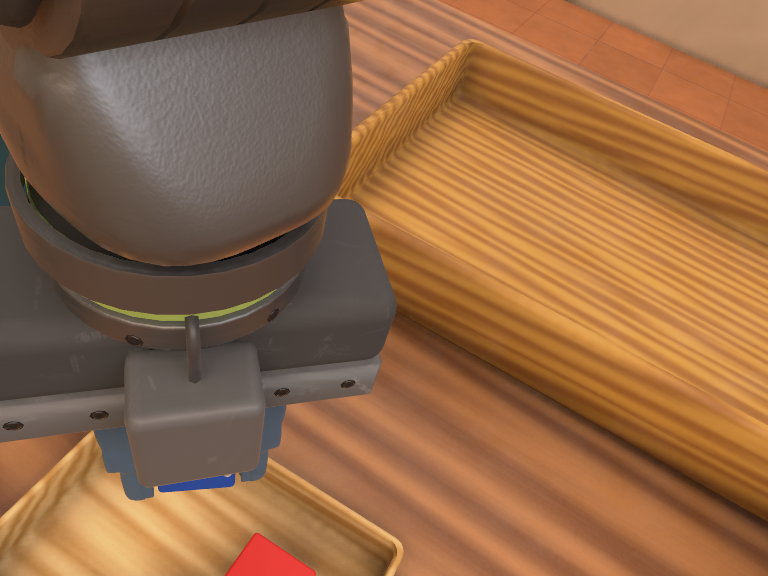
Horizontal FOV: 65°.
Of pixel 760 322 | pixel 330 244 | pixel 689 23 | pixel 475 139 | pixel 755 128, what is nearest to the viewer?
pixel 330 244

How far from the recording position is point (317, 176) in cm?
12.1

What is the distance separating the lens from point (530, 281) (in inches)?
20.07

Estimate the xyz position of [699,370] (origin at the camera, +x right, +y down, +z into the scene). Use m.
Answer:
(0.253, 0.066, 0.481)

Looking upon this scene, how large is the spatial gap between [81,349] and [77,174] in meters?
0.060

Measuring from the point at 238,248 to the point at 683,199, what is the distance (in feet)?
2.084

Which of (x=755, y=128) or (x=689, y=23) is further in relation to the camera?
(x=689, y=23)

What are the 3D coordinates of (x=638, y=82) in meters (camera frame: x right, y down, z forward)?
(1.102, -0.890, 2.593)

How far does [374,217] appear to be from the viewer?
428 mm

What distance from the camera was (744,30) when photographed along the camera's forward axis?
9.026 feet

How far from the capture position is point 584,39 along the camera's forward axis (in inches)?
109.24

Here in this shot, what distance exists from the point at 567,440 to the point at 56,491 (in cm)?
32.5

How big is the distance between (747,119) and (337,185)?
299.7cm

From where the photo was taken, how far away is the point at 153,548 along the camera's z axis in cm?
32.3

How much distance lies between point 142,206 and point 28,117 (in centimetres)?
2.2

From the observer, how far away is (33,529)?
31.6cm

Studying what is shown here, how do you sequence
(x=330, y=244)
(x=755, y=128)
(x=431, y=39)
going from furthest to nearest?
1. (x=755, y=128)
2. (x=431, y=39)
3. (x=330, y=244)

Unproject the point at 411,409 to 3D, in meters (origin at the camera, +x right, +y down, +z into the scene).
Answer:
(0.019, 0.085, 0.419)

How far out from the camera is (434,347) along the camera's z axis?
45.9 centimetres

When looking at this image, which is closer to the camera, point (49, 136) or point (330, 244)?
point (49, 136)

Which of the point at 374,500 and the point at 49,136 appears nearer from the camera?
the point at 49,136

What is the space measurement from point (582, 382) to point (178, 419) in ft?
1.106

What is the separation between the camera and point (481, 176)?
1.955ft
